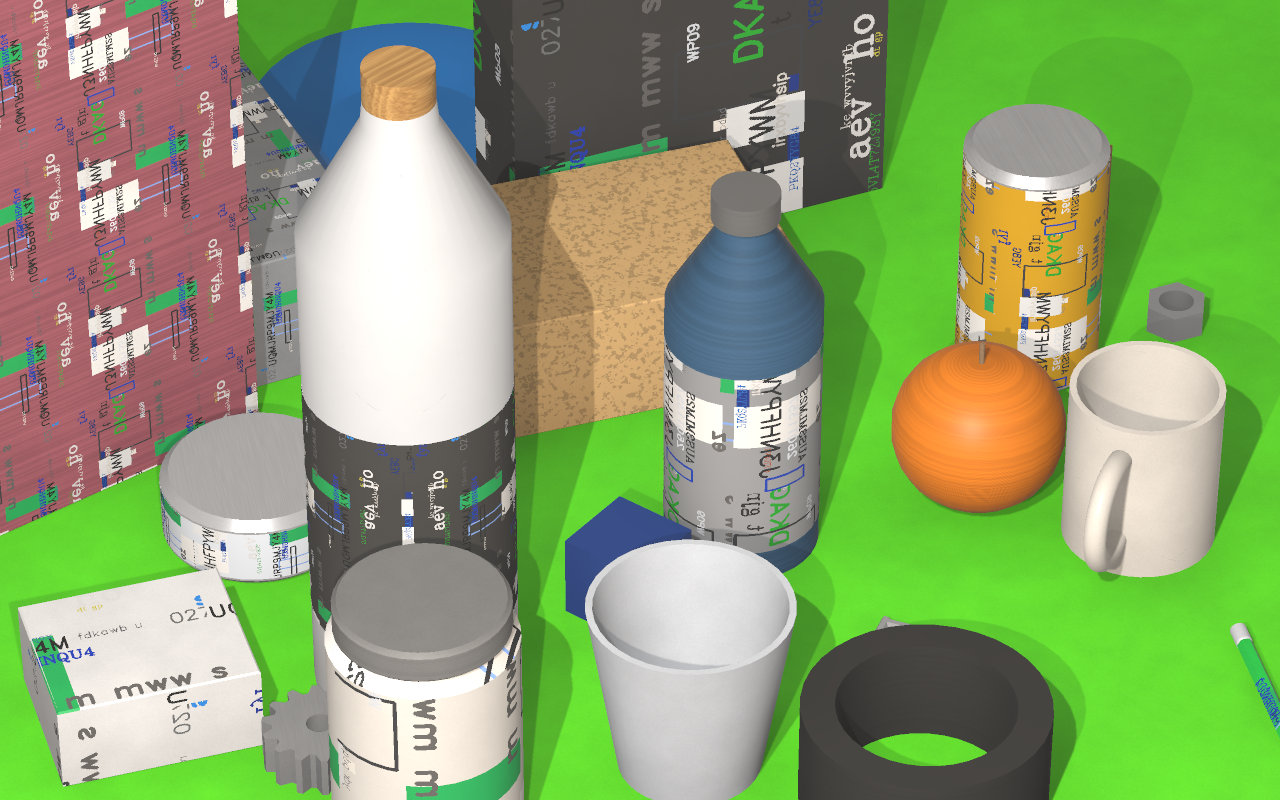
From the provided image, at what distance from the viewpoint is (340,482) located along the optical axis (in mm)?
2257

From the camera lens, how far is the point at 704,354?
7.676 ft

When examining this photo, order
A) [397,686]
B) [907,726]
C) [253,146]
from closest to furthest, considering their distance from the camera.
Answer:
[397,686] < [907,726] < [253,146]

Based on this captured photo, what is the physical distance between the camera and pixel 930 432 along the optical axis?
7.897 ft

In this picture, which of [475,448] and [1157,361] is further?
[1157,361]

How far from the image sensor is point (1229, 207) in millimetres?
2634

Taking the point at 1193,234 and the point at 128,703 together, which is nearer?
the point at 128,703

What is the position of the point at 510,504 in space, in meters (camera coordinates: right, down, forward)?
(-0.054, 0.044, 2.291)

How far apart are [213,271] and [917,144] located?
1.348 feet

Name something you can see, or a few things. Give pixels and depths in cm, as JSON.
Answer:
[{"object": "nut", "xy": [1175, 312], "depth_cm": 254.3}, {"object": "jar", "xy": [424, 679], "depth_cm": 217.4}]

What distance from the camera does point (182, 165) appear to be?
2389 millimetres

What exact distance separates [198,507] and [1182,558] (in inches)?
17.00

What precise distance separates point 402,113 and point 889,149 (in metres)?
0.547

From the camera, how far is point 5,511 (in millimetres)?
2427

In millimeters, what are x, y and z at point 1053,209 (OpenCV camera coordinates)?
(184, -85, 2448)

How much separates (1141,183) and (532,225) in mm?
322

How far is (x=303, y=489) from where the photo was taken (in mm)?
2404

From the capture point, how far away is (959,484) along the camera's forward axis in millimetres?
2410
